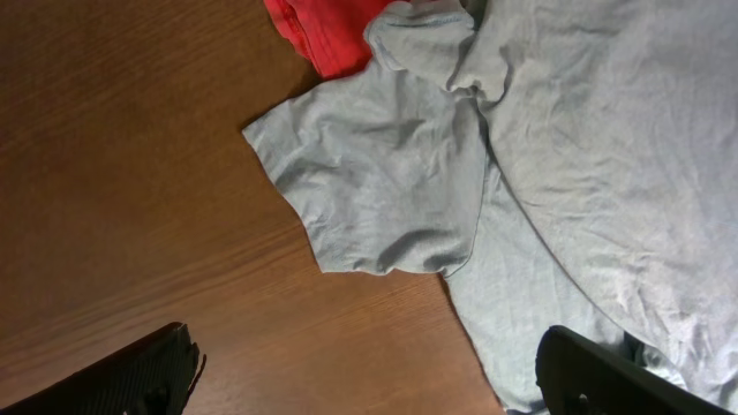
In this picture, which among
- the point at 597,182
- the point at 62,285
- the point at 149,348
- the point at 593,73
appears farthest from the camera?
the point at 62,285

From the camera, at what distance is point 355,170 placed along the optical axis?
300 mm

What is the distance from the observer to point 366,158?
0.972 feet

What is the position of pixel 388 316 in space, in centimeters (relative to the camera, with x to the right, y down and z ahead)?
(2.1, 10.2, 34.6)

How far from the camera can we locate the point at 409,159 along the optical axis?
28.8 centimetres

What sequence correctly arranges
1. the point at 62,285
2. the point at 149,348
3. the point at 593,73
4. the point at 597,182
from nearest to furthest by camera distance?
the point at 149,348, the point at 593,73, the point at 597,182, the point at 62,285

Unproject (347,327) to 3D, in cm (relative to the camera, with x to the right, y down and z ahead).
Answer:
(-1.7, 11.4, 34.9)

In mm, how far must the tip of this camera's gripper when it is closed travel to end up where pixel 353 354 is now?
283

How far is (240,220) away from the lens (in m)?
0.316

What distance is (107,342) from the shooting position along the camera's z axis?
0.346 meters

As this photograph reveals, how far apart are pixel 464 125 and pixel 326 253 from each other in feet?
0.502

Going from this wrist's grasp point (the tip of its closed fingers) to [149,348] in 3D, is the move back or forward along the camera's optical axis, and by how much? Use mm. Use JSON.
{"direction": "back", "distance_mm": 18}

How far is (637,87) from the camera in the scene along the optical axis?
0.283 meters

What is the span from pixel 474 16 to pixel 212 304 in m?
0.313

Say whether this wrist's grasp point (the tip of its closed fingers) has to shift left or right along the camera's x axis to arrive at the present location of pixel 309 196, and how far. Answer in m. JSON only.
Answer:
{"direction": "left", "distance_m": 0.045}

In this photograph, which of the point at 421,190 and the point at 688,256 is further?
the point at 688,256

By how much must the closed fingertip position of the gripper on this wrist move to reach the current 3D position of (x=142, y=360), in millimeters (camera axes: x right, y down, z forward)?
(-44, -4, -21)

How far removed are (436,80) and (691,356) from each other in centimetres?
37.2

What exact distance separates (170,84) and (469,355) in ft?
1.162

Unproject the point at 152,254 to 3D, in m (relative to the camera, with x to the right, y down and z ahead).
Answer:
(-0.185, 0.042, 0.323)

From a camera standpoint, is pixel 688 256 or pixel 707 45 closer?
pixel 707 45

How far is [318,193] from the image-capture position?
304mm

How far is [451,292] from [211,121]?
24.5 centimetres

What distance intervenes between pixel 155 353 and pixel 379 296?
27.3cm

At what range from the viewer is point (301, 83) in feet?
0.943

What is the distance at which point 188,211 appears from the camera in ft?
1.027

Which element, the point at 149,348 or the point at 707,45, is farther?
the point at 707,45
